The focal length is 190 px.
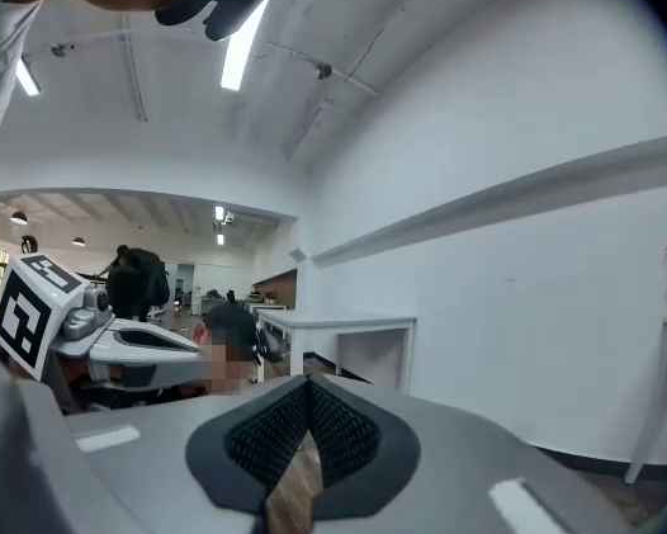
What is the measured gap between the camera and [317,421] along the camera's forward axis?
0.283 ft

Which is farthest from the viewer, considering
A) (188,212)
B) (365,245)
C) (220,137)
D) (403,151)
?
(188,212)

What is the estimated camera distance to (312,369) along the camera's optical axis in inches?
88.06

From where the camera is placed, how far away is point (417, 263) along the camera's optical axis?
1500 mm

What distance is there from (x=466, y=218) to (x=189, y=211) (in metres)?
5.90

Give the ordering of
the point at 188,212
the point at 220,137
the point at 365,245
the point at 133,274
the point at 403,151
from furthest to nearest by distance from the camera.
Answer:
the point at 188,212, the point at 220,137, the point at 365,245, the point at 403,151, the point at 133,274

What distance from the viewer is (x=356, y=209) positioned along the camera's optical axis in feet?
6.64

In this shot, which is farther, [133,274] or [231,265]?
[231,265]

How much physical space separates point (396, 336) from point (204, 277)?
513.4 centimetres

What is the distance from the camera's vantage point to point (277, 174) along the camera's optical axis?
2873 mm

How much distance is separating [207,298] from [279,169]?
397.2 cm

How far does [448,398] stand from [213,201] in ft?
11.06

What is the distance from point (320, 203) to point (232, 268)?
3643 millimetres

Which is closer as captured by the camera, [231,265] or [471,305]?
[471,305]

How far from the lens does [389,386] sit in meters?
1.50

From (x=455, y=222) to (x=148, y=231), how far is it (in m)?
6.57

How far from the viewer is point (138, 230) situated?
148.59 inches

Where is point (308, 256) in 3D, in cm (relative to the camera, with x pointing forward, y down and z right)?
(291.7, -15.9, -37.8)

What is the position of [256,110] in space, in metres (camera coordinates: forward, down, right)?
(2.154, -2.212, -1.003)

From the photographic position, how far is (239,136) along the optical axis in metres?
2.52

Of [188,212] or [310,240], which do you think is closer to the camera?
[310,240]

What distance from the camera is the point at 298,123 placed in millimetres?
2479

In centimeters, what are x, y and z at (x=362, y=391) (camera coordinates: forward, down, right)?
(8.5, 6.2, 1.6)
